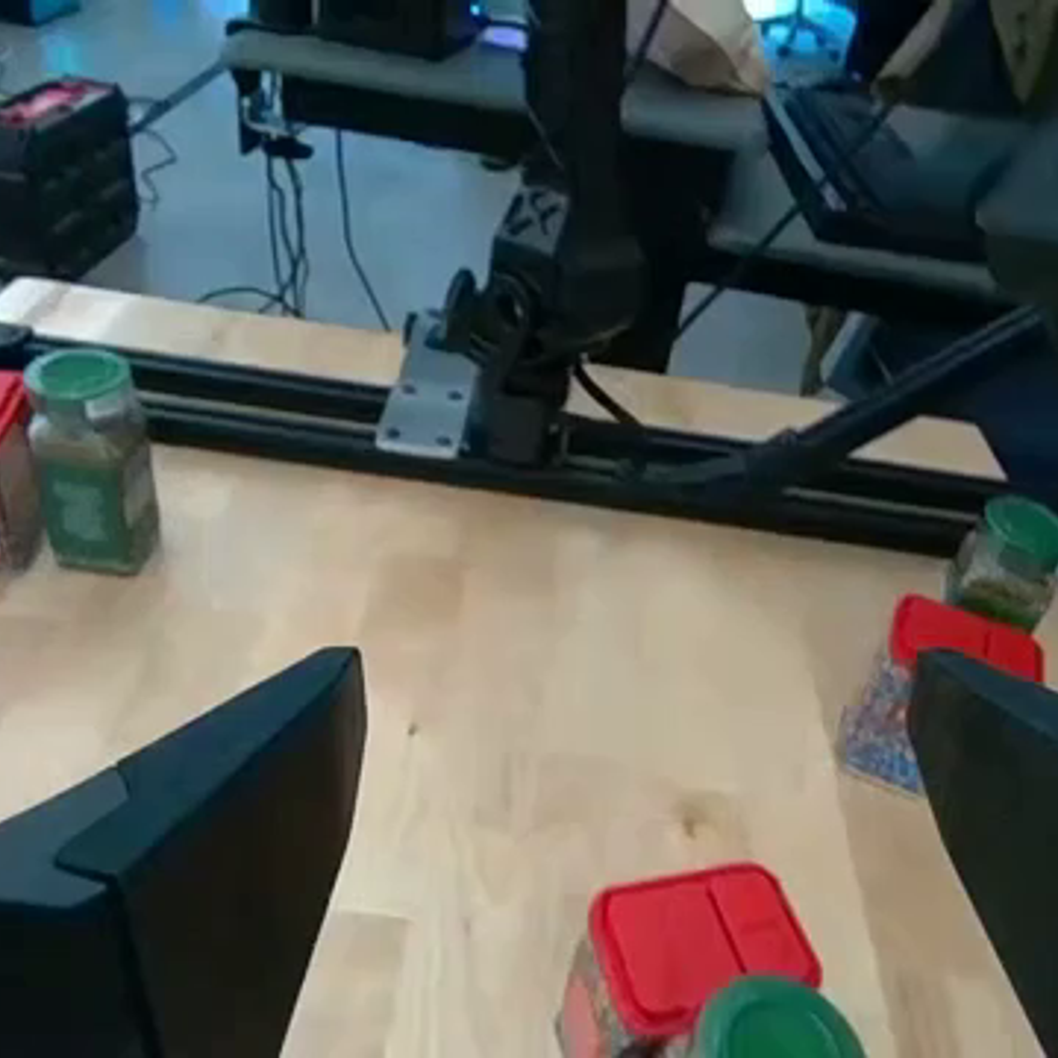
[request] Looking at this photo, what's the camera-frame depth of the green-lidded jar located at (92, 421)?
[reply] Roughly 42.5 centimetres.
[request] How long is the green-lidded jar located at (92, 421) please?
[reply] Looks like 11.1 centimetres.
